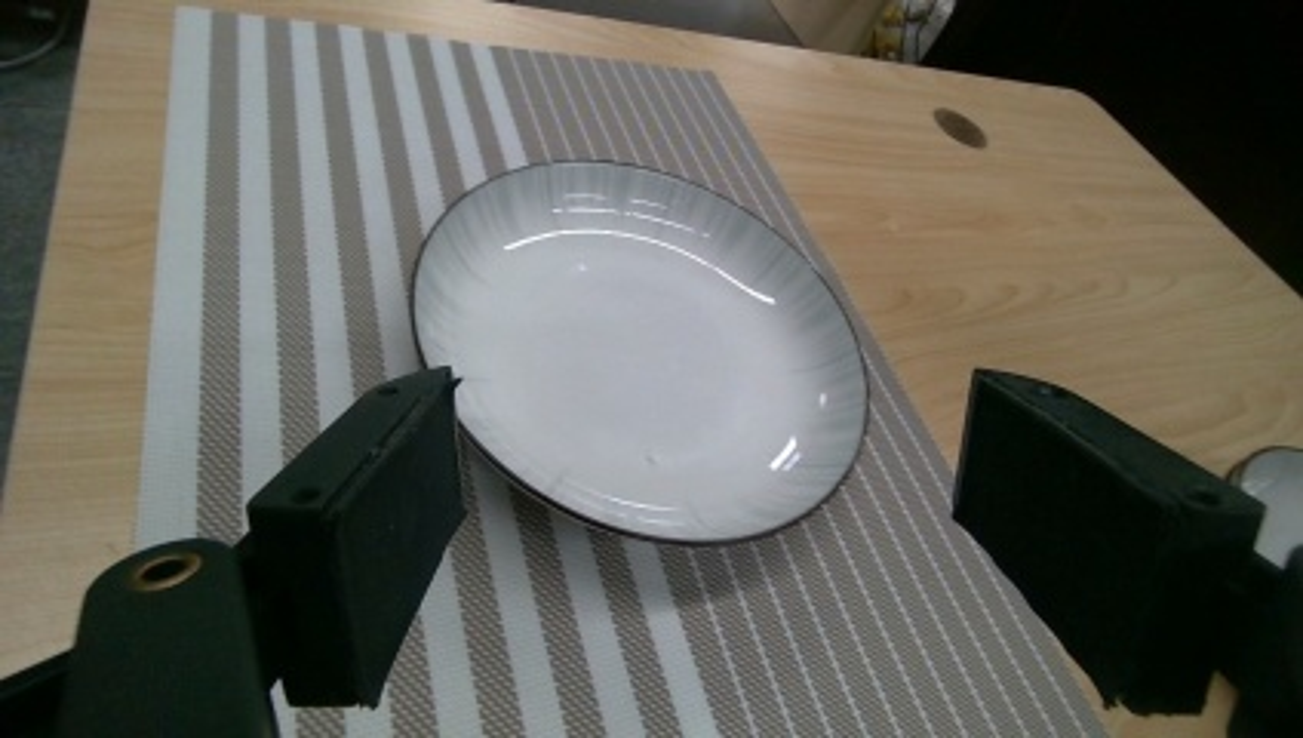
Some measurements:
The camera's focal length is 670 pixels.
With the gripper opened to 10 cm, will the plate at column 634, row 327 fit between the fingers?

no

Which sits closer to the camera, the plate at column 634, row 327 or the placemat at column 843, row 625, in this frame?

placemat

